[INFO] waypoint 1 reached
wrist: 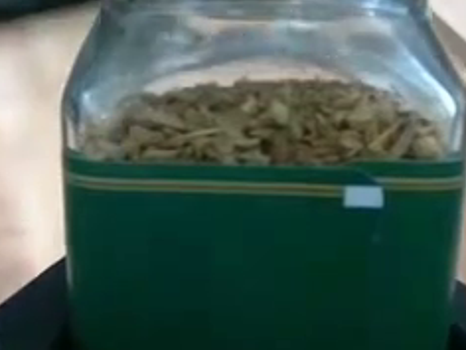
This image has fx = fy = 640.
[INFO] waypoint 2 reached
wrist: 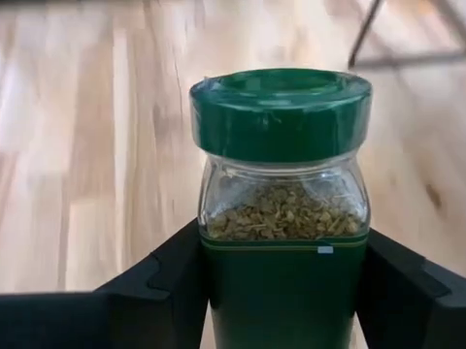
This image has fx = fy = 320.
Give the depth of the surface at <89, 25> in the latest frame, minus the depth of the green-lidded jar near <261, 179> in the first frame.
15.1 in
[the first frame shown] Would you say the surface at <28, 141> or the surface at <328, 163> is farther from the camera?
the surface at <28, 141>
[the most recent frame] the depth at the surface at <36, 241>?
11.7 in
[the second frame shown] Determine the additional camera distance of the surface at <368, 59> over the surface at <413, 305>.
13.6 in
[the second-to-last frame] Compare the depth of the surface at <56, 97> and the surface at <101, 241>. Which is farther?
the surface at <56, 97>
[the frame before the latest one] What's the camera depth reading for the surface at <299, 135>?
2.6 in
